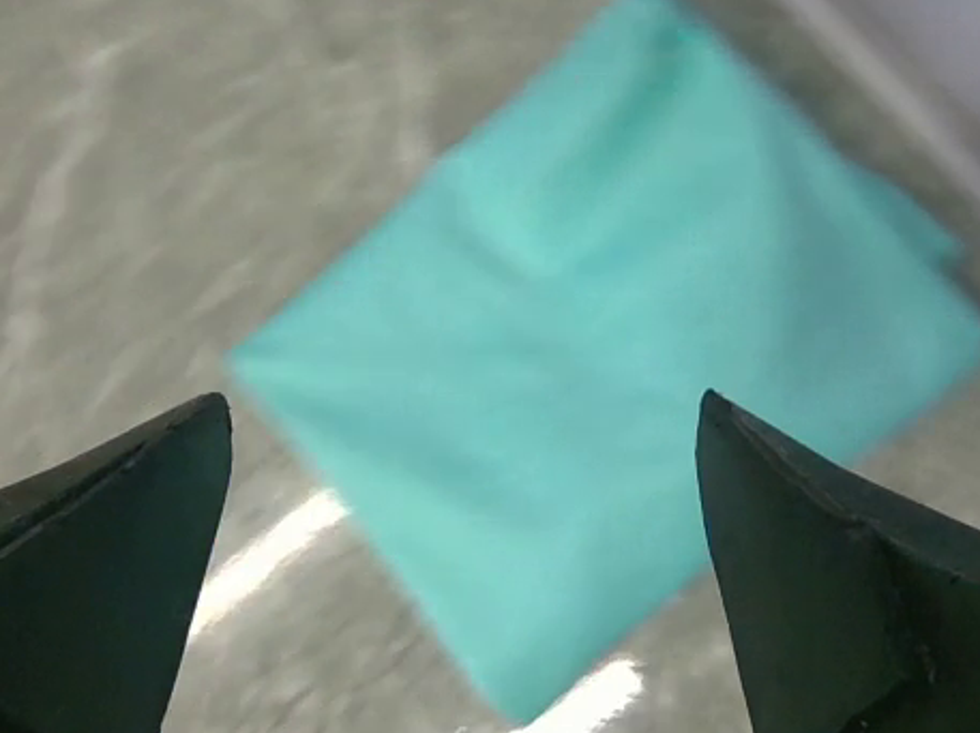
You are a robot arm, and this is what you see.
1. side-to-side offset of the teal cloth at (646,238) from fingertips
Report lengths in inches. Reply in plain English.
Lining my fingers up with the teal cloth at (646,238) takes a sideways move of 2.5 inches to the right.
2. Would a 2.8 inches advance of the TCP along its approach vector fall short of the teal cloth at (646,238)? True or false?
True.
